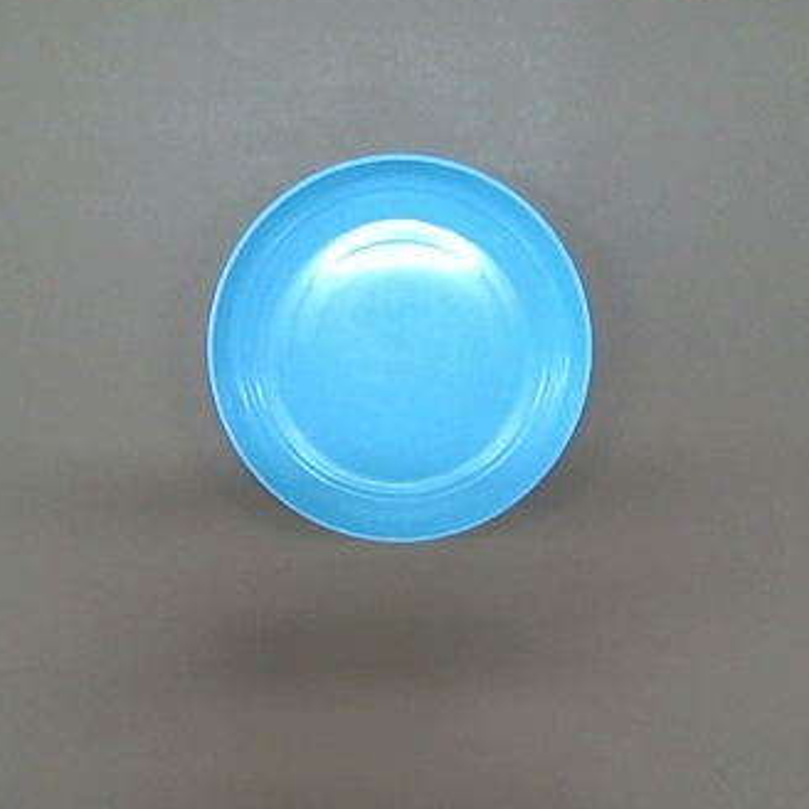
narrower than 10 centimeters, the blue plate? no
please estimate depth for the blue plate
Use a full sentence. The range from the camera to the blue plate is 51.0 centimeters.
